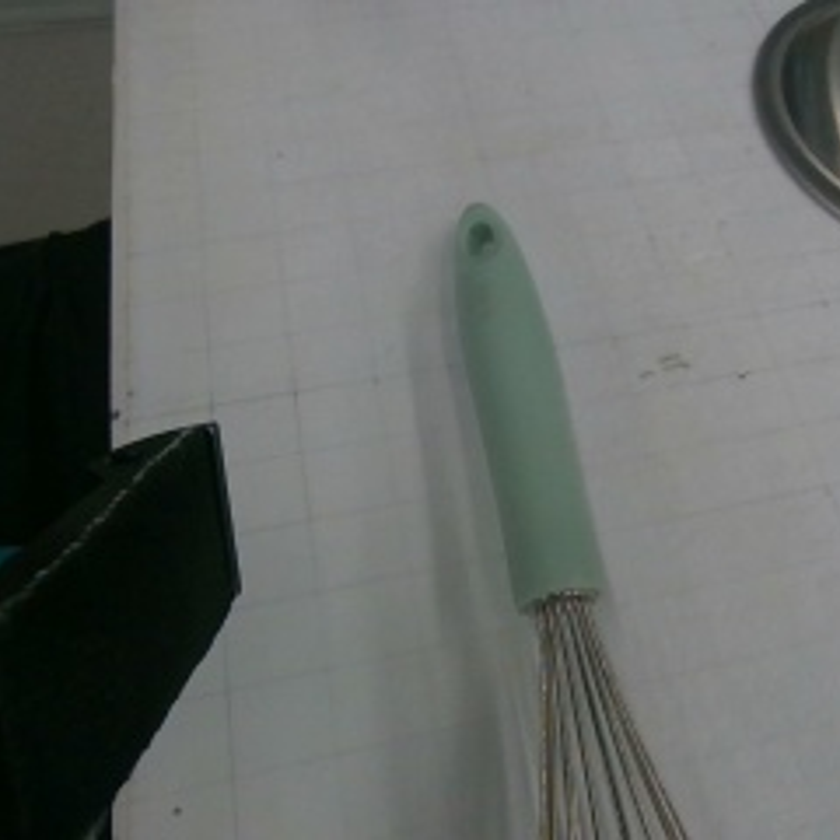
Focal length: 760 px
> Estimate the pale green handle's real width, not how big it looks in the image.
Roughly 0.022 m.
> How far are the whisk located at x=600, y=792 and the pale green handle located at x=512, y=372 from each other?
Roughly 0.103 m.
